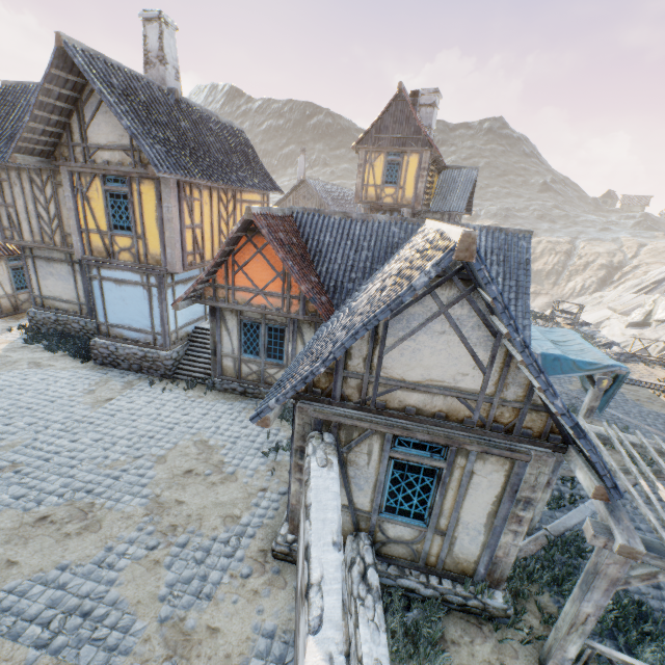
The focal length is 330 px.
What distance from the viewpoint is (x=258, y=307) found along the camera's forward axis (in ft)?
33.4

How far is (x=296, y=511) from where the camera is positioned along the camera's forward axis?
6.41 meters

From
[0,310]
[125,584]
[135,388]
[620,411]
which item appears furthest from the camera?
[0,310]

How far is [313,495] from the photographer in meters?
4.45

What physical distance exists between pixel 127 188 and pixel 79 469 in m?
8.34

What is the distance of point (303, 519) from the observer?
14.7ft

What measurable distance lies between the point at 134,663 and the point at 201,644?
92cm

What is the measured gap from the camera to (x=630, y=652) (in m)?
5.66

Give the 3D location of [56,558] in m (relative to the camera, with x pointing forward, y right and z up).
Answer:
(6.20, -5.14, -4.21)

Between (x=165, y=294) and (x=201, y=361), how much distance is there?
9.19 feet

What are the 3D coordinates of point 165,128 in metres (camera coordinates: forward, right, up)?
(10.87, -5.45, 6.67)

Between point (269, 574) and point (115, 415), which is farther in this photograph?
point (115, 415)

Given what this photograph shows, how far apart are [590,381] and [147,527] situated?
12.3 m

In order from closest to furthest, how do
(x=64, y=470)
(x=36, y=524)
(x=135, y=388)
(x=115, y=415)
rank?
1. (x=36, y=524)
2. (x=64, y=470)
3. (x=115, y=415)
4. (x=135, y=388)

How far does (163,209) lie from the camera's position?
10.7 metres

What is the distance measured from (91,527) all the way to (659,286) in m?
60.3

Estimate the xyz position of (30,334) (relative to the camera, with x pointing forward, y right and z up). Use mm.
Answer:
(14938, -13560, -70)

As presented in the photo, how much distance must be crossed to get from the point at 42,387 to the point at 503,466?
1387 cm

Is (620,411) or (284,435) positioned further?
(620,411)

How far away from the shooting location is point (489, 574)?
5.93 m

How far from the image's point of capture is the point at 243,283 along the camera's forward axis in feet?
32.9

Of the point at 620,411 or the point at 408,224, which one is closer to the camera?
the point at 408,224

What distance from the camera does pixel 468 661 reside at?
5328mm
